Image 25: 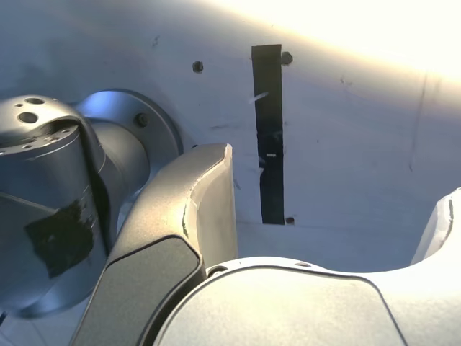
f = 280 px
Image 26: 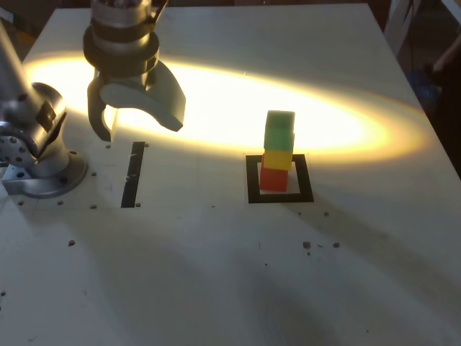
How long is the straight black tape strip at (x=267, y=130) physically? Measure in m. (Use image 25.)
~0.150 m
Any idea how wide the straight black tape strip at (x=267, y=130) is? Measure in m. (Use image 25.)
~0.020 m
